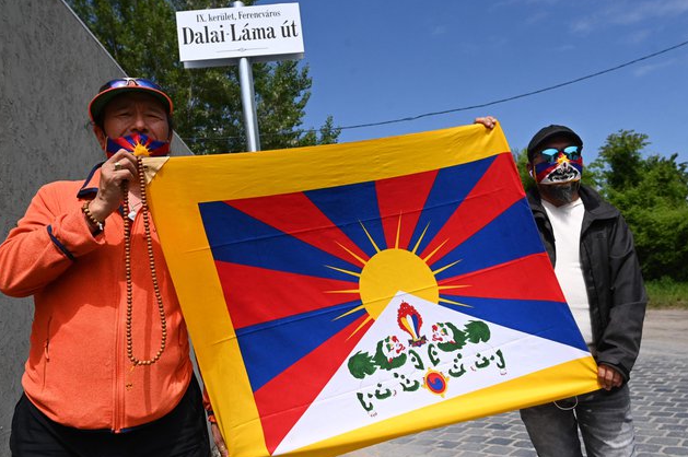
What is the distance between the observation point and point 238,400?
7.56 ft

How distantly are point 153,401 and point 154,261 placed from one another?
20.6 inches

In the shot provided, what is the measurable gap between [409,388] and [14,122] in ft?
8.14

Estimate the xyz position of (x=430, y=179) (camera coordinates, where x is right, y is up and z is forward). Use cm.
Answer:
(45, 25, 289)

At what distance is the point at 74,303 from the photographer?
6.15 ft

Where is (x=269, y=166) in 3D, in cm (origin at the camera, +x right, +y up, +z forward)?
(-35, 29, 256)

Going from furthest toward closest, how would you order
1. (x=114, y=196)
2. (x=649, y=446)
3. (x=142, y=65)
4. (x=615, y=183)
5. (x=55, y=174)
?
(x=615, y=183) > (x=142, y=65) > (x=649, y=446) > (x=55, y=174) > (x=114, y=196)

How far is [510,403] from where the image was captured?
2.60 metres

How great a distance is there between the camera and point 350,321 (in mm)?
2606

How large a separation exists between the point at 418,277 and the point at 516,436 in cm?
303

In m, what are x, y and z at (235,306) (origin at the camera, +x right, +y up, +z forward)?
(-0.47, -0.34, 2.39)

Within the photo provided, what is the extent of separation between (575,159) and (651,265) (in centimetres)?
1641

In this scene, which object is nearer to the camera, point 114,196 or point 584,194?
point 114,196

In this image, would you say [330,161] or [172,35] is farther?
[172,35]

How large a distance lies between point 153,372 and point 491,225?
1821 millimetres

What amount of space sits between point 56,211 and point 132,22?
55.8 feet

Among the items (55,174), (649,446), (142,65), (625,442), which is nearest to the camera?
(625,442)

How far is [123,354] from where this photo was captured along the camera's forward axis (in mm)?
1857

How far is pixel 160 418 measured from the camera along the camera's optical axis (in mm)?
1917

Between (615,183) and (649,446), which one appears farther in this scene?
(615,183)

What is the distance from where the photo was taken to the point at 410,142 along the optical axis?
2.89 meters

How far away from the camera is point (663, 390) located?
624cm

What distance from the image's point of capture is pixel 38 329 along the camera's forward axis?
1.88 m
